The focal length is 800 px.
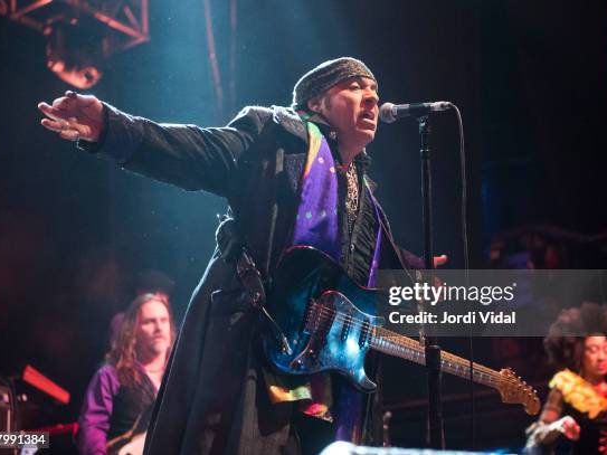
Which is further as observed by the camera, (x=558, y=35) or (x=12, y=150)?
(x=558, y=35)

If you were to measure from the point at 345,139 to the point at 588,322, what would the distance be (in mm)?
3648

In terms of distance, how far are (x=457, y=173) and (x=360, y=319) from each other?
2965 millimetres

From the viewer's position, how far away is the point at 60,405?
5.17 meters

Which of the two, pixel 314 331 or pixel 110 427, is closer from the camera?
pixel 314 331

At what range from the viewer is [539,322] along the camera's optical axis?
20.3 feet

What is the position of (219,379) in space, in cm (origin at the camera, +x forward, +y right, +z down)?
(289, -30, 55)

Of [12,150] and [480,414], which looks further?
[480,414]

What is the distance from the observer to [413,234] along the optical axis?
565cm

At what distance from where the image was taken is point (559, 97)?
32.6 ft

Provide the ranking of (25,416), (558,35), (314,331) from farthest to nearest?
1. (558,35)
2. (25,416)
3. (314,331)

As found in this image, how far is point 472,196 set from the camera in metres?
5.99

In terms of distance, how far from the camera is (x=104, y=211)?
209 inches

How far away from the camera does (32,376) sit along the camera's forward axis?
4995 mm

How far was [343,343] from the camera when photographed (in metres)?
3.05

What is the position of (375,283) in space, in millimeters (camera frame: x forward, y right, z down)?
(3307, 295, 231)

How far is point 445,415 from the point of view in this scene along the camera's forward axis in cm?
569

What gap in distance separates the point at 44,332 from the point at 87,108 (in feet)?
9.14

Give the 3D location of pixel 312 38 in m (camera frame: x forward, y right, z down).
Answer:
(5.68, 0.06, -1.34)

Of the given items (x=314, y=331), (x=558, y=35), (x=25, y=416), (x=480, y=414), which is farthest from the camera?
(x=558, y=35)

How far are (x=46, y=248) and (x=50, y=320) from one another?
457 mm

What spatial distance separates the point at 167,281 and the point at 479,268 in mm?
2231

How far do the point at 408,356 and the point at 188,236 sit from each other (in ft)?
8.76
